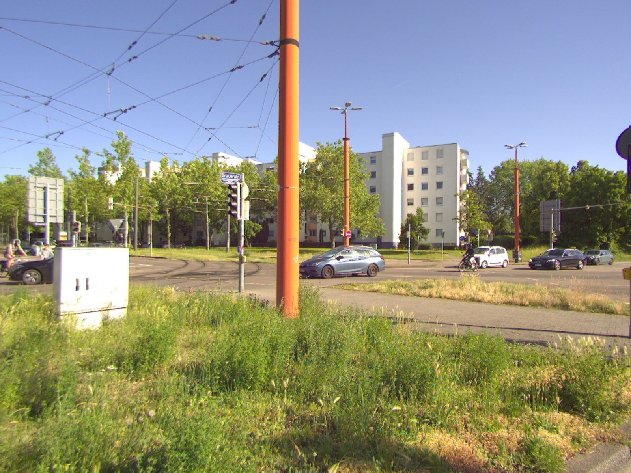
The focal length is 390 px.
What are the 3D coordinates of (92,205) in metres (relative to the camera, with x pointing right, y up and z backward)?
(-42.21, 5.66, -72.65)

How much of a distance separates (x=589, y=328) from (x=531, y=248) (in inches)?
2168

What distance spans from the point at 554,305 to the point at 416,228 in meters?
51.7

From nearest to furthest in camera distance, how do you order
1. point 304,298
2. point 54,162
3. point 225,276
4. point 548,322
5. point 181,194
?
point 304,298 < point 548,322 < point 225,276 < point 54,162 < point 181,194

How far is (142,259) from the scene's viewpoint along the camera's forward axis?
110ft

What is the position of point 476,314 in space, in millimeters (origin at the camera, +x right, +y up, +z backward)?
(3435, -1611, -8351)

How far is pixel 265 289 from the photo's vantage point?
1295 centimetres

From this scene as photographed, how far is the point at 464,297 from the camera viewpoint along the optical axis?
1110cm

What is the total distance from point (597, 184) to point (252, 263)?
182 ft

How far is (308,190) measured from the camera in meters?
59.0

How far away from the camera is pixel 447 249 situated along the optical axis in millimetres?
59681

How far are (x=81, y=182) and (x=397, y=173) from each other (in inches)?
2020

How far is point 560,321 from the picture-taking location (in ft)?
25.4

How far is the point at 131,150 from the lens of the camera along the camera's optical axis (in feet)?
153

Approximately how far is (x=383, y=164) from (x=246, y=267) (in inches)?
2011

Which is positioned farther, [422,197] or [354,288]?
[422,197]

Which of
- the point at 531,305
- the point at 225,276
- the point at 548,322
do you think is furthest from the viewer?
the point at 225,276

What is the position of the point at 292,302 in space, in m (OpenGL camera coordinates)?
(-0.46, -1.26, -7.64)

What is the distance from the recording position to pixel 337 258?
18.9 meters

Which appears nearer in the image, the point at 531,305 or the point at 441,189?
the point at 531,305

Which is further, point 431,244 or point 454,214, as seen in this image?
point 431,244

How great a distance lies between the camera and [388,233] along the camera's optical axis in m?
70.9

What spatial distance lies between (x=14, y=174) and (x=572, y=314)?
250 ft
